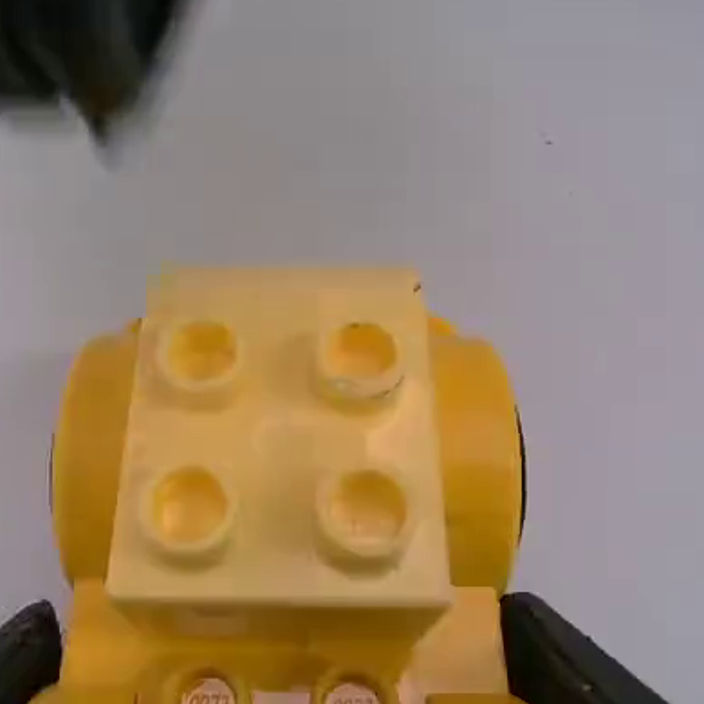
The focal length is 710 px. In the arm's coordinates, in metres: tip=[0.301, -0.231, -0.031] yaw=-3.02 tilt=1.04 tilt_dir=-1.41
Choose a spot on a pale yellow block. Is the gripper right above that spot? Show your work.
Pale yellow block: at (280, 547)
Going straight down, the gripper lands at: (280, 638)
Offset right in the image ≈ 0.002 m
Offset up in the image ≈ 0.002 m
Image right, in the arm's axes = (cos(yaw), sin(yaw)) = (cos(-3.02), sin(-3.02)) = (-0.993, -0.121)
Image up, in the arm's axes = (-sin(yaw), cos(yaw)) = (0.121, -0.993)
Move = offset right · image right + offset up · image up = 0.002 · (-0.993, -0.121) + 0.002 · (0.121, -0.993) = (-0.002, -0.002) m
Goal = tip + move = (0.301, -0.231) + (-0.002, -0.002) = (0.299, -0.233) m
Distance to move = √((-0.002)² + (-0.002)²) = 0.003 m
Lined up (within 0.02 m)? 0.003 < 0.02, so yes
